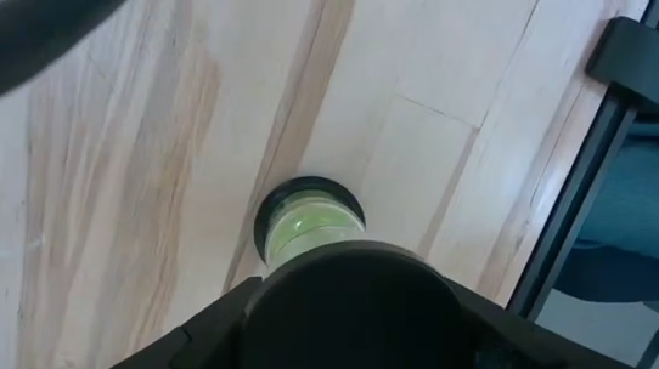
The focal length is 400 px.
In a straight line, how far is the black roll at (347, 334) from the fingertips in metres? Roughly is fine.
0.03
